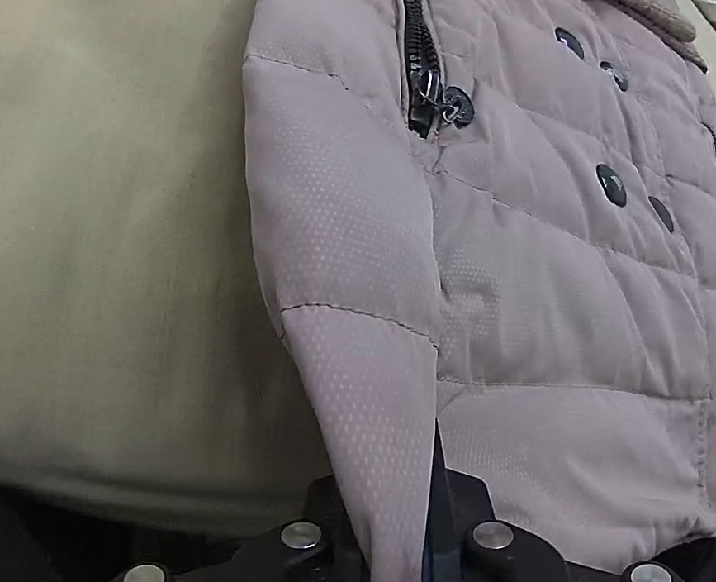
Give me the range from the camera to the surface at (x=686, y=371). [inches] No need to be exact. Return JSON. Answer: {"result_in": 9}
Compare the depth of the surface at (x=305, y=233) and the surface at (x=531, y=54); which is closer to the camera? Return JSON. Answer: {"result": "surface at (x=305, y=233)"}
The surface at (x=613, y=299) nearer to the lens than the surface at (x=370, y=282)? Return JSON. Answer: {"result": false}
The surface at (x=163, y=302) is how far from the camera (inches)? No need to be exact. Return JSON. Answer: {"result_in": 6}
